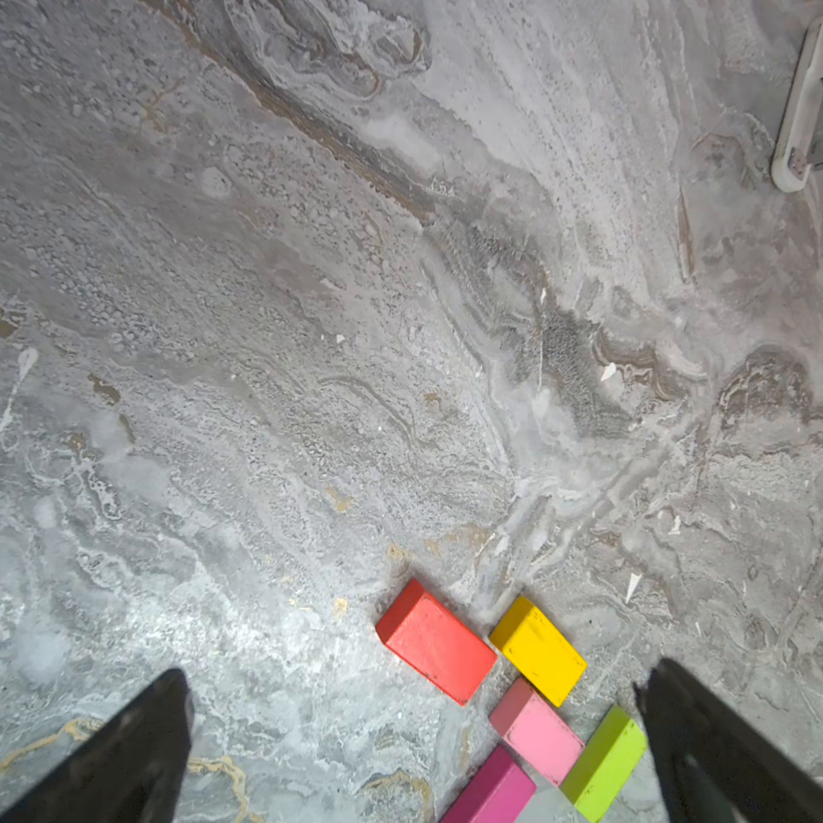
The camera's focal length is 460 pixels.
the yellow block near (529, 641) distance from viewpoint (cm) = 24
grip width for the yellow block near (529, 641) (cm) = 3
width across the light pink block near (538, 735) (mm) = 29
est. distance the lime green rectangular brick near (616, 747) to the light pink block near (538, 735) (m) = 0.07
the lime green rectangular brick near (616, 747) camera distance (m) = 0.28
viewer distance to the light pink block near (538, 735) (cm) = 26
